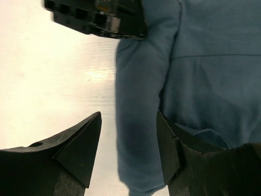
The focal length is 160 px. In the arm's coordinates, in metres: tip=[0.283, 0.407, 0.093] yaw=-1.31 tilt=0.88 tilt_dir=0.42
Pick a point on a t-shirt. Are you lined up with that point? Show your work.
T-shirt: pixel (138, 135)
Going straight down, the gripper lands at: (136, 112)
Offset right in the picture ≈ 0.003 m
Offset up in the picture ≈ -0.026 m
Picture right, in the arm's axes = (cos(yaw), sin(yaw)) = (cos(-1.31), sin(-1.31)) = (0.258, -0.966)
Picture up, in the arm's axes = (-sin(yaw), cos(yaw)) = (0.966, 0.258)
Move = offset right · picture right + offset up · picture up = 0.003 · (0.258, -0.966) + (-0.026) · (0.966, 0.258) = (-0.024, -0.010) m
New position = tip + move = (0.283, 0.407) + (-0.024, -0.010) = (0.259, 0.397) m
Length of the move = √((-0.024)² + (-0.010)²) = 0.026 m
Lined up (within 0.02 m)? 0.026 ≥ 0.02, so no
